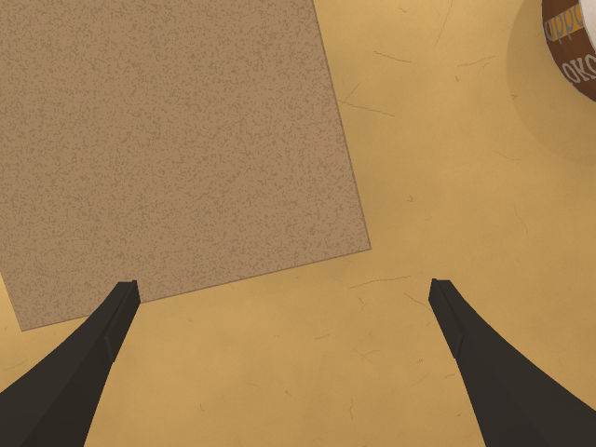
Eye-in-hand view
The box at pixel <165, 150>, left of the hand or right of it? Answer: left
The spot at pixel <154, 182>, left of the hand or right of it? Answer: left
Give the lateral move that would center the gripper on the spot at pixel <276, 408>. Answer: 6 mm to the left
